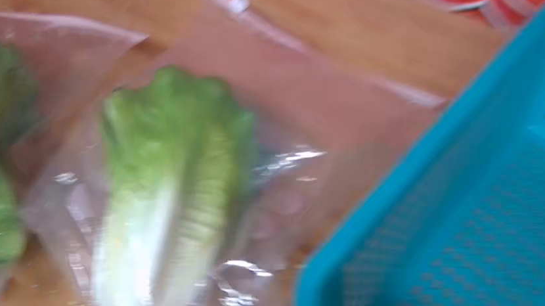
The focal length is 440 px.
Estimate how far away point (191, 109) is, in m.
0.322
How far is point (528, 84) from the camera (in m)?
0.372
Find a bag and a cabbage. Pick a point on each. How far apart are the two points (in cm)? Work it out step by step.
Bag: at (209, 169), depth ≈ 30.9 cm
Cabbage: at (179, 133), depth ≈ 31.1 cm
Gap in the image plane ≈ 3.2 cm
Depth gap = 31.1 - 30.9 = 0.2 cm
Total distance = √(gap in the image plane² + depth gap²) = √(3.2² + 0.2²) = 3.2 cm
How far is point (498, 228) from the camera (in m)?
0.364
